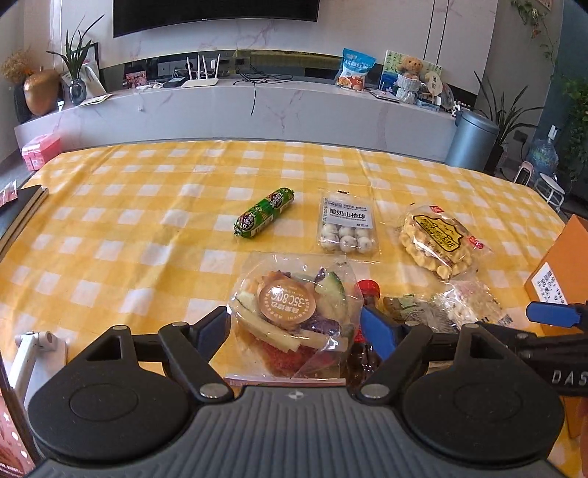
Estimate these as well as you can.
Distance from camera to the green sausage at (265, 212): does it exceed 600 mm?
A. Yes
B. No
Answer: B
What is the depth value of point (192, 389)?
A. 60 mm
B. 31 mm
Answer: A
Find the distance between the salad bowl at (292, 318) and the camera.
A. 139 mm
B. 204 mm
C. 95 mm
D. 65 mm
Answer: A
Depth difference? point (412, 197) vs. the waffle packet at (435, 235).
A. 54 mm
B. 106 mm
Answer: B
